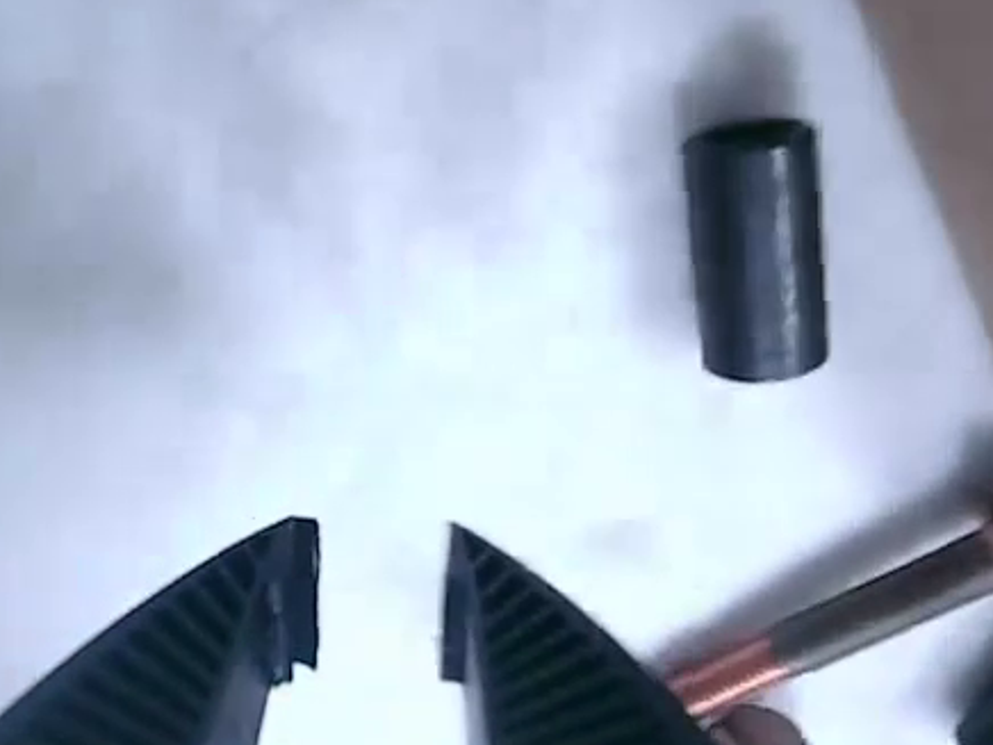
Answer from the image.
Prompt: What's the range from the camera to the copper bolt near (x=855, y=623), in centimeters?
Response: 17.3 cm

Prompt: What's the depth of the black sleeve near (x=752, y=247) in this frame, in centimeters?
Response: 14.2 cm

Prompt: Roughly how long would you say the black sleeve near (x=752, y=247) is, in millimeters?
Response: 36 mm

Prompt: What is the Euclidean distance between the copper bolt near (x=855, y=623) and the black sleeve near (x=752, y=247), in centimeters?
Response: 7.2 cm

